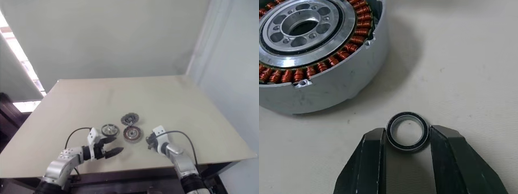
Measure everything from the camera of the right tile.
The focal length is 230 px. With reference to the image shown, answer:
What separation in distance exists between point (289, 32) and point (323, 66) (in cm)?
3.8

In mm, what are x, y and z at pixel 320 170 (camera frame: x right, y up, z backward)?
(-31, -33, -99)

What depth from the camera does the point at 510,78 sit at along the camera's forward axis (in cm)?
11.6

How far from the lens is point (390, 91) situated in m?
0.120

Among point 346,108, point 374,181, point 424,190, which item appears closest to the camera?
point 374,181

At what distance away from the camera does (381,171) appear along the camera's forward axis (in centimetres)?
6.5

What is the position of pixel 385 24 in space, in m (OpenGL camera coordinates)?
(-0.002, 0.037, -0.118)

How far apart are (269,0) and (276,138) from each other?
9.0 cm

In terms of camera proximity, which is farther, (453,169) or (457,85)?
(457,85)

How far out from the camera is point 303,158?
103 mm

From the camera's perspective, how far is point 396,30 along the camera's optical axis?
14.4cm

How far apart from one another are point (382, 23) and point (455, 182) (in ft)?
0.260

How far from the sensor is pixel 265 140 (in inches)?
4.37

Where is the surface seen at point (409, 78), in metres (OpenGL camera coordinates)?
(0.012, 0.010, -0.123)

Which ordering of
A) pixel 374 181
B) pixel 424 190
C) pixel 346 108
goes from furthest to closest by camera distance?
pixel 346 108, pixel 424 190, pixel 374 181

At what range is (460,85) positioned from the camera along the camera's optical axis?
11.7 cm

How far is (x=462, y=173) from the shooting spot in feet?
0.217

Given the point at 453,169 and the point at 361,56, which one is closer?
the point at 453,169

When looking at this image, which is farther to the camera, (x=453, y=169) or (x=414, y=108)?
(x=414, y=108)

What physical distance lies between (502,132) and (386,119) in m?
0.053

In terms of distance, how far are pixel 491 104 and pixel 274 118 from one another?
0.366ft

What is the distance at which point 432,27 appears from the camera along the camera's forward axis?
0.466 ft

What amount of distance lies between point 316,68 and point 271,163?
0.051 meters
